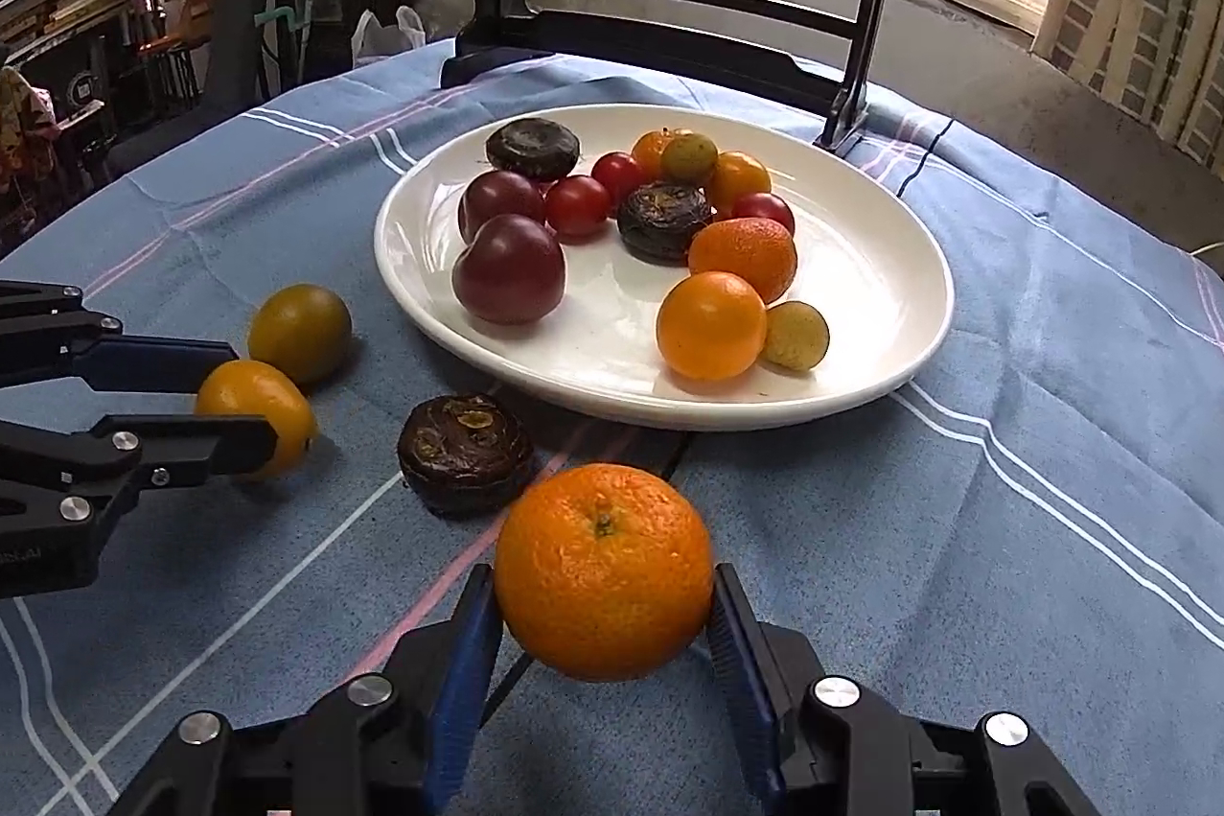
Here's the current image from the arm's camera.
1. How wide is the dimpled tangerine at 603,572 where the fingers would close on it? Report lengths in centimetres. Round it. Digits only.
4
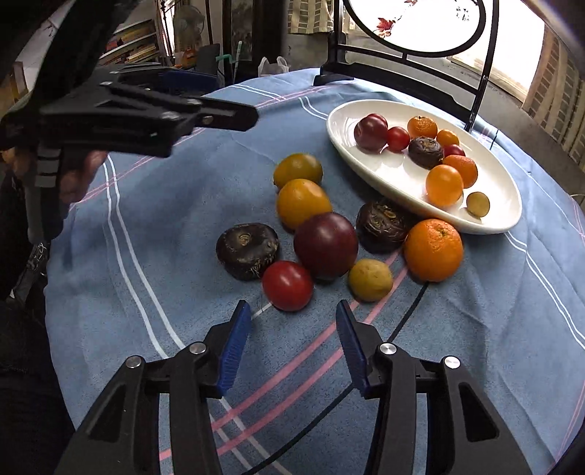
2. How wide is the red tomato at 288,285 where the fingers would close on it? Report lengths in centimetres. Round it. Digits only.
3
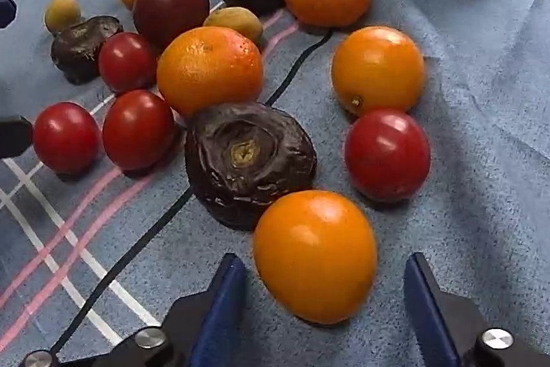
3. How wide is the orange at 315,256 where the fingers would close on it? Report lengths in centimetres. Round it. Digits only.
4
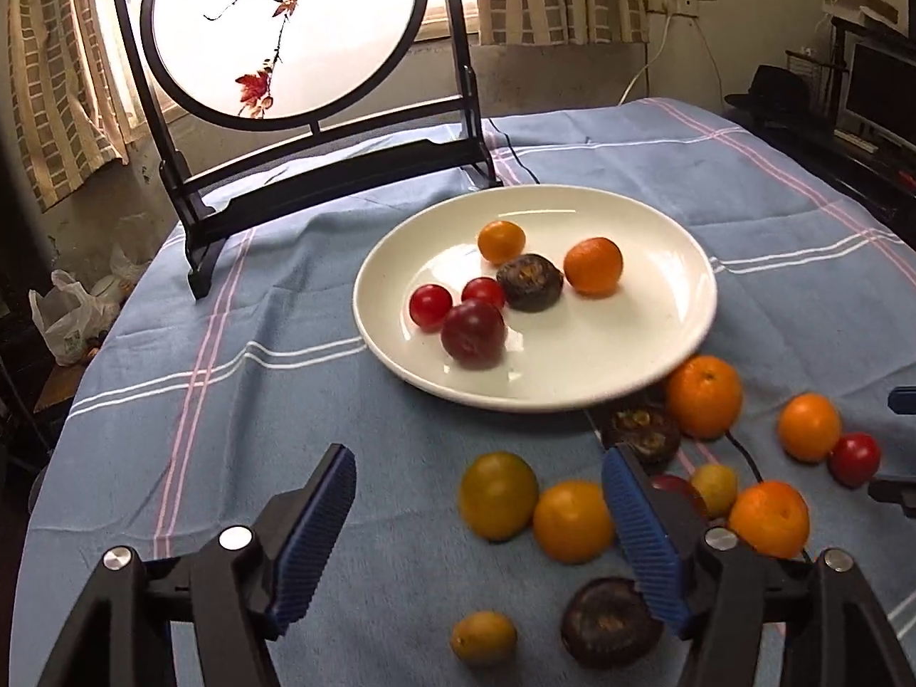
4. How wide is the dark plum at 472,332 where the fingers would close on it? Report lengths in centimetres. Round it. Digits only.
4
